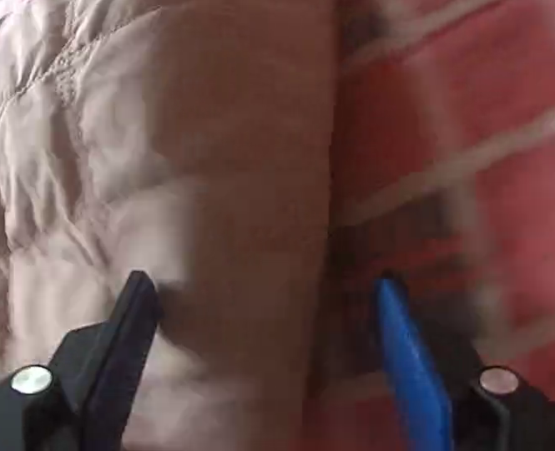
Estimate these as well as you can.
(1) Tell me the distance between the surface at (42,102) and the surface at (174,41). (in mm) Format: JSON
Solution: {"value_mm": 56}
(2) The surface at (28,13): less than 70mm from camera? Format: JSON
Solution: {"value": false}
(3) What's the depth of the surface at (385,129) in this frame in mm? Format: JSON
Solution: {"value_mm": 155}
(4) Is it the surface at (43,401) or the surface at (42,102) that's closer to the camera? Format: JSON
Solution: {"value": "surface at (43,401)"}
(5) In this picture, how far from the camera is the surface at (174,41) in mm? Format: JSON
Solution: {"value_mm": 127}
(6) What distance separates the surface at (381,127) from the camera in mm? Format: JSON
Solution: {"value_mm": 155}
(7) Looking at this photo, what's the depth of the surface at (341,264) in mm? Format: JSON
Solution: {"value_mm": 151}
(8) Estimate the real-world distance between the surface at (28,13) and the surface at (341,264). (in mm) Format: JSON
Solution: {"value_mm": 142}
